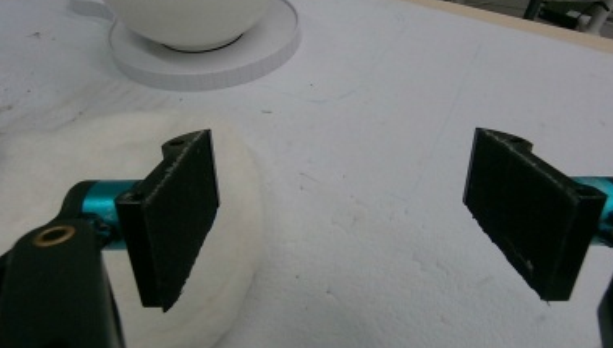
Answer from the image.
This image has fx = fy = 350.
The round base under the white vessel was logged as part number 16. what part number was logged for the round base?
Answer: part number 16
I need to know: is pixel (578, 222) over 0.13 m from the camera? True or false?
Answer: False
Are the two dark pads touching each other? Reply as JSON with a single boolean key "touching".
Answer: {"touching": false}
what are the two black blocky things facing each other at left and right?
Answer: gripper jaws
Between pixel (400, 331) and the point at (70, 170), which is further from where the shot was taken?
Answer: The point at (70, 170)
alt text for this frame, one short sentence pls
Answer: An open gripper with black jaws over a scuffed white surface, with a white vessel on a round base behind it.
